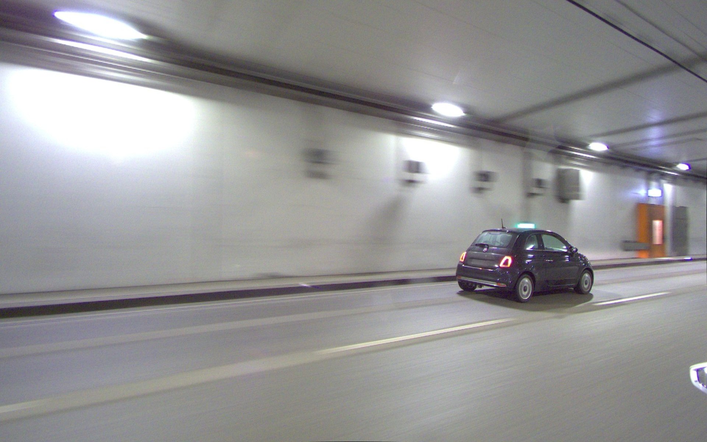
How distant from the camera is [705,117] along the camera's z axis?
1226 centimetres

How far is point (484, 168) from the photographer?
1189 centimetres

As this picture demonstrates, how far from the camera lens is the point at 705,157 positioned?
19.1 metres

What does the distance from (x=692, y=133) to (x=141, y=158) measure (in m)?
19.1

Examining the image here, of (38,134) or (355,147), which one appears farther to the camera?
(355,147)

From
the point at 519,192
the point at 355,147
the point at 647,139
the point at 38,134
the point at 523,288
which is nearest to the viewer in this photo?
the point at 38,134

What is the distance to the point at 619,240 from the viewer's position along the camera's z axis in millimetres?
17833

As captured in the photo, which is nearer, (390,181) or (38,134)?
(38,134)

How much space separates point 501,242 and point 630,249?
15.7 m

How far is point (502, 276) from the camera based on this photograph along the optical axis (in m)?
7.23

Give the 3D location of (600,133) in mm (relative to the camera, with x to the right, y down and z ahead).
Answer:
(9809, -3487, 14563)

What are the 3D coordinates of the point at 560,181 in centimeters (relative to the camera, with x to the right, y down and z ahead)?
(840, -167, 1491)

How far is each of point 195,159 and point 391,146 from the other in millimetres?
5400

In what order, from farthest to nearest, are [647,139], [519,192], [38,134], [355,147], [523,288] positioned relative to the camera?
[647,139], [519,192], [355,147], [523,288], [38,134]

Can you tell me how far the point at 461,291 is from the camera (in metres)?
7.56

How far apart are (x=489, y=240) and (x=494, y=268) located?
1.74 ft

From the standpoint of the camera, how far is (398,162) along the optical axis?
427 inches

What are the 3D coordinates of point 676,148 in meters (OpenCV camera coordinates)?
(15.11, -3.38, 17.10)

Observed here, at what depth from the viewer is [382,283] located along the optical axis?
815 centimetres

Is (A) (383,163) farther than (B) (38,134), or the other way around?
(A) (383,163)

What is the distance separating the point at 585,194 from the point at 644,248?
5.41m

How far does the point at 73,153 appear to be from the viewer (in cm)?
690

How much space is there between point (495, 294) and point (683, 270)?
10.0 metres
